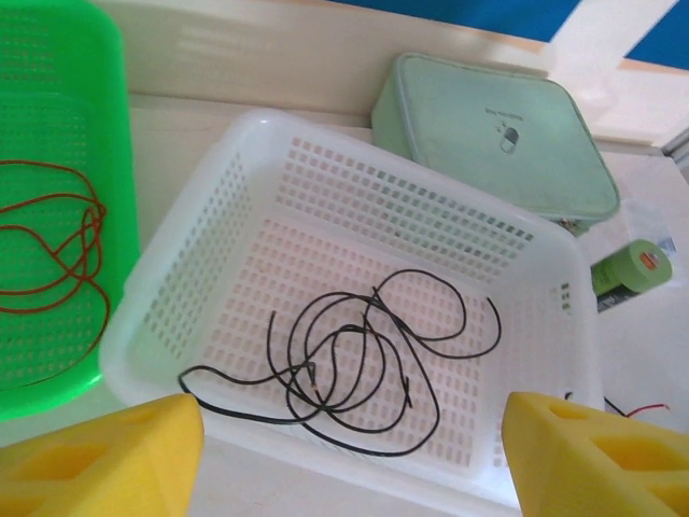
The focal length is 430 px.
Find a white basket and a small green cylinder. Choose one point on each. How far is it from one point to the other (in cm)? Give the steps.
White basket: pixel (295, 212), depth ~ 43.7 cm
Small green cylinder: pixel (637, 268), depth ~ 40.6 cm
Gap in the image plane ~ 34.0 cm
Depth gap = 43.7 - 40.6 = 3.1 cm
Total distance = sqrt(gap in the image plane**2 + depth gap**2) = sqrt(34.0**2 + 3.1**2) = 34.1 cm
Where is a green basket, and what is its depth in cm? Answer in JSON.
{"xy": [62, 85], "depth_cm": 41.7}
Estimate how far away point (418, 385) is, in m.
0.393
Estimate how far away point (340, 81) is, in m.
0.526
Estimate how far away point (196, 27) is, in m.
0.438
